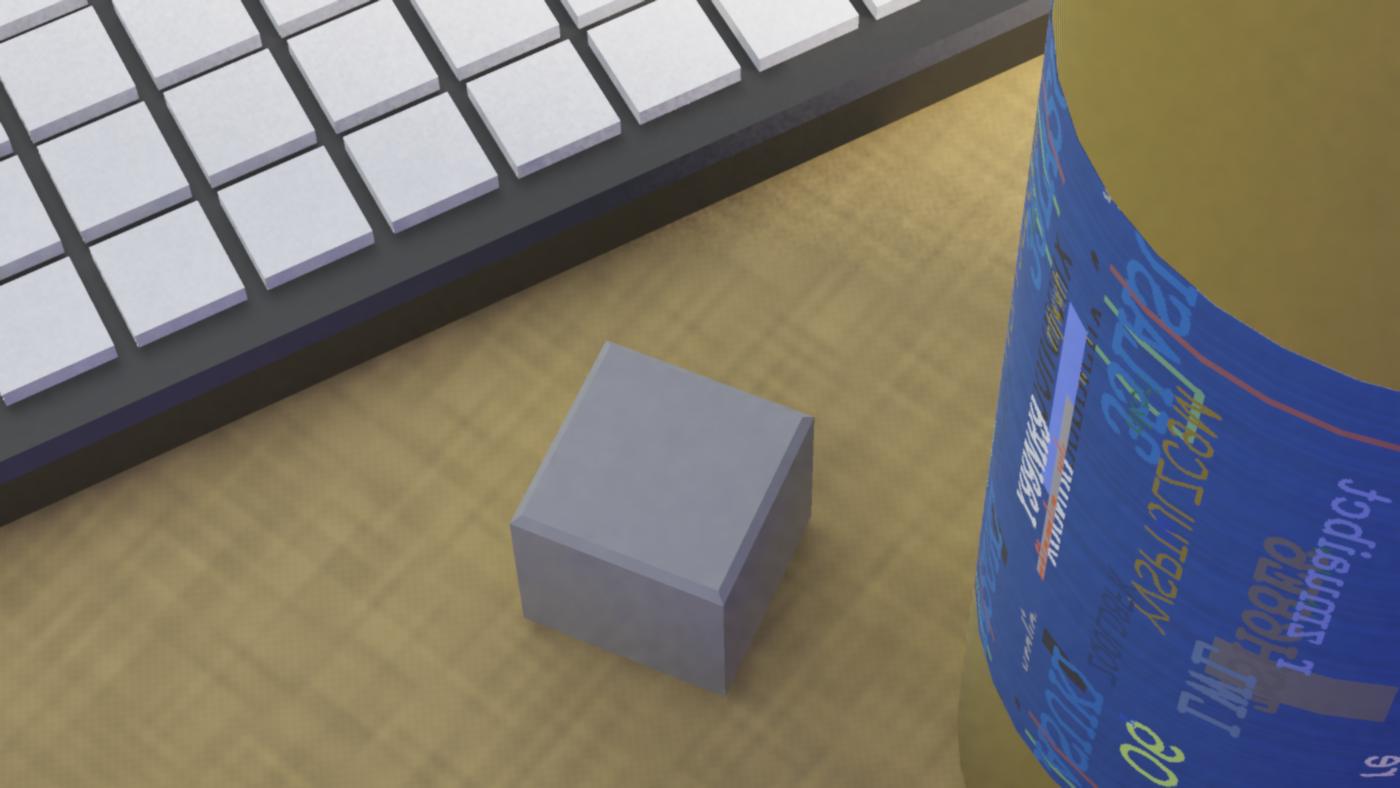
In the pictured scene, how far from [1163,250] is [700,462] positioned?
137 millimetres

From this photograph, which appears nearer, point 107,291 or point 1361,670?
point 1361,670

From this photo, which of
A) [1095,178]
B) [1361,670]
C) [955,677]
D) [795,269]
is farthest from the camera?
[795,269]

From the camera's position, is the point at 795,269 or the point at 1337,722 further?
the point at 795,269

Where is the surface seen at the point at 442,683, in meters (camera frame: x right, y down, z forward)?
(-0.034, 0.038, 0.402)

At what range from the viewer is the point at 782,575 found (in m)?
0.407

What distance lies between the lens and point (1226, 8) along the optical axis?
0.225 metres

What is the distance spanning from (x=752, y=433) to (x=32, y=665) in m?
0.101

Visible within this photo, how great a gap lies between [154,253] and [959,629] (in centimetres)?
12.0

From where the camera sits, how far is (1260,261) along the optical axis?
0.244m

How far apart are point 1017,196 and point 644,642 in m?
0.091

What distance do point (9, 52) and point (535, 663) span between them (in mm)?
117

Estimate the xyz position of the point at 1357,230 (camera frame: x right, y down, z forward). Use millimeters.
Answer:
(50, -12, 233)

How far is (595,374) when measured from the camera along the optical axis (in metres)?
0.391

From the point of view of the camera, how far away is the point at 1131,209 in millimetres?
256

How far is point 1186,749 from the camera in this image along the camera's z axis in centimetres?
31.9

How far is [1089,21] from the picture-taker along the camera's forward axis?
0.250 m

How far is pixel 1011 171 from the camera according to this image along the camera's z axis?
0.441 metres

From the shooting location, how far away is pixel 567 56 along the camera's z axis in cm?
43.2

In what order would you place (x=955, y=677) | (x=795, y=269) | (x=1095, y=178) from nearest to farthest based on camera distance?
1. (x=1095, y=178)
2. (x=955, y=677)
3. (x=795, y=269)

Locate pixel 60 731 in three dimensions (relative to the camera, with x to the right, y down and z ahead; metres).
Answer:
(-0.083, 0.044, 0.399)

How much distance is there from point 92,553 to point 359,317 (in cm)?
4.8

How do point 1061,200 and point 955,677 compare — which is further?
point 955,677
